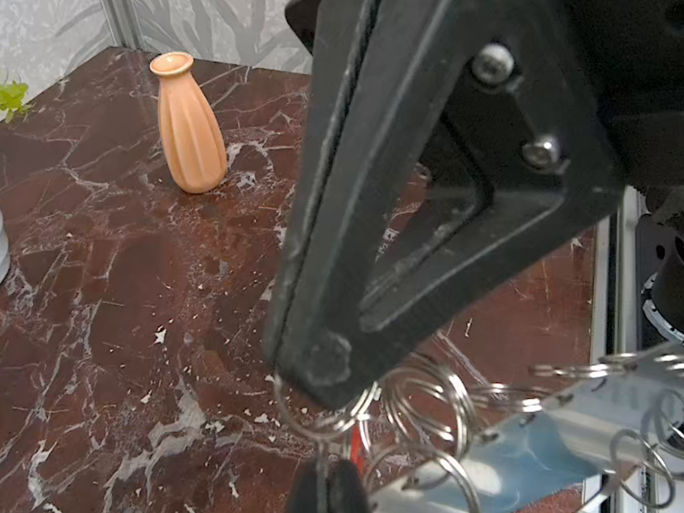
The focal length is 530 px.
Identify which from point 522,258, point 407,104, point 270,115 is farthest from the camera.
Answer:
point 270,115

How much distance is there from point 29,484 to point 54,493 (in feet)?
0.07

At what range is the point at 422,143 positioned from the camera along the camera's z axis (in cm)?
9.1

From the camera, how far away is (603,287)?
433 millimetres

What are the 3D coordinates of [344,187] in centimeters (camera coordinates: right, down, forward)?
(0.0, -1.1, 9.1)

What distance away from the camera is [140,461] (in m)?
0.36

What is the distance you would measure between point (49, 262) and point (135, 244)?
79mm

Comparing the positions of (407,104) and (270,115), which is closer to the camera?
(407,104)

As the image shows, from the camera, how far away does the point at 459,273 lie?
0.345 feet

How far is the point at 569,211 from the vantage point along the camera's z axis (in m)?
0.11

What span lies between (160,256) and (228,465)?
20.0 centimetres

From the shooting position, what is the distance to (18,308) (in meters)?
0.45

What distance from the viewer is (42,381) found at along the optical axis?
40.6 centimetres

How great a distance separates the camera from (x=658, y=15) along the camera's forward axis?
0.297 ft

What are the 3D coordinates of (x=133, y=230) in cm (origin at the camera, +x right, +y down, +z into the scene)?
(-20.2, -2.6, 50.9)

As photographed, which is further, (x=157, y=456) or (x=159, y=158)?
(x=159, y=158)

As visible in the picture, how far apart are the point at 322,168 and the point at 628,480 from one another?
325 mm
